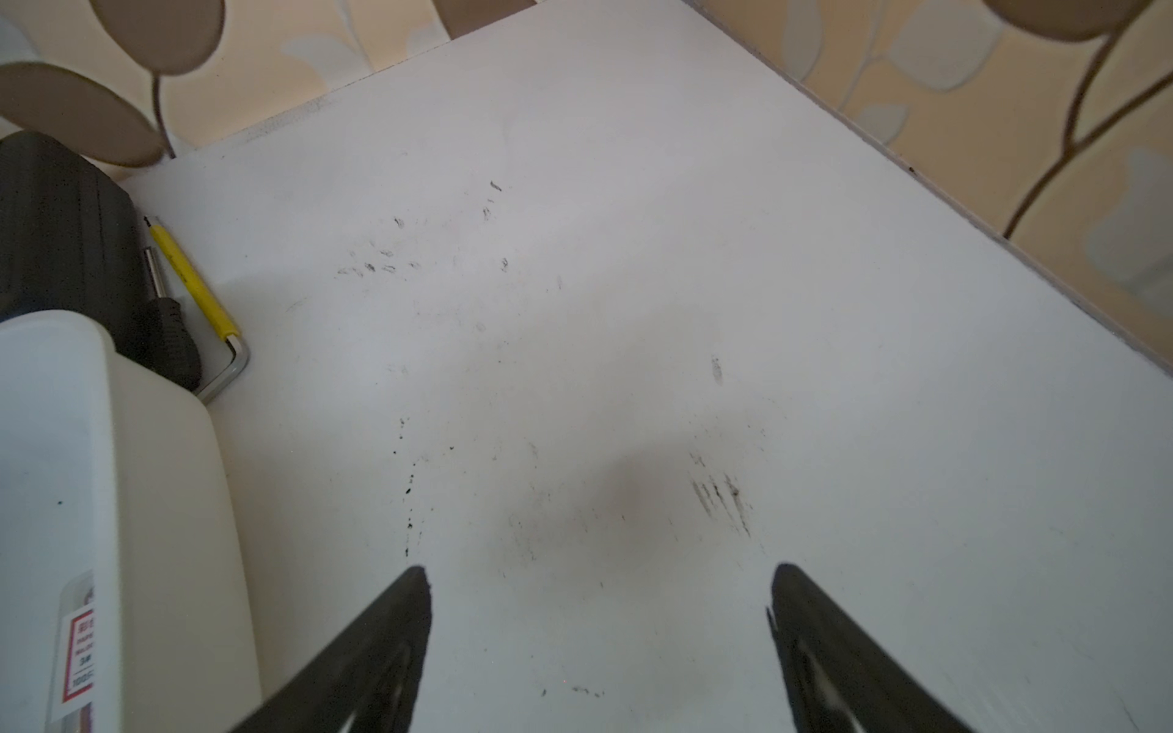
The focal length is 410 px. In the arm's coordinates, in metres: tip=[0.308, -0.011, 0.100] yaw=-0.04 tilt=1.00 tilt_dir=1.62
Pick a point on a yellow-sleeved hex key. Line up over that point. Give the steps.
Yellow-sleeved hex key: pixel (190, 280)
Going straight down, the gripper lands at: (625, 603)
Gap right in the image ≈ -0.287 m
Gap up in the image ≈ 0.173 m
Image right, in the arm's axes = (cos(yaw), sin(yaw)) = (cos(-0.04), sin(-0.04)) = (0.999, -0.040)
Image up, in the arm's axes = (-sin(yaw), cos(yaw)) = (0.040, 0.999)
Move = gap right × image right + gap up × image up = -0.287 × (0.999, -0.040) + 0.173 × (0.040, 0.999) = (-0.280, 0.184) m
Goal = tip + move = (0.308, -0.011) + (-0.280, 0.184) = (0.028, 0.173) m
Distance to move = √((-0.280)² + 0.184²) = 0.335 m
Lined up before moving (within 0.02 m)? 0.335 ≥ 0.02, so no
